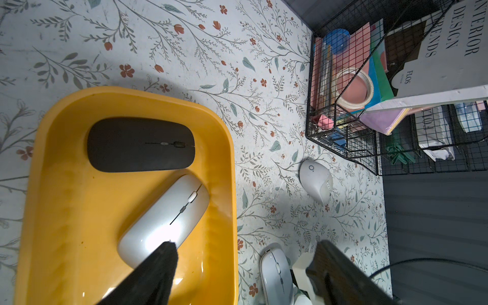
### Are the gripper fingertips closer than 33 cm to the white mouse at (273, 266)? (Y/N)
Y

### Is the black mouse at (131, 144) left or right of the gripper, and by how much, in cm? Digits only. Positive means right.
-12

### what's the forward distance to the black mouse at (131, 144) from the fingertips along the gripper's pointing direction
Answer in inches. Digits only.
4

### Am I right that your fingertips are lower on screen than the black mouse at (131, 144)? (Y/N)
Y

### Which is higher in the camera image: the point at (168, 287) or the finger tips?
the finger tips

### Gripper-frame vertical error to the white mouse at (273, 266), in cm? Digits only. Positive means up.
-19

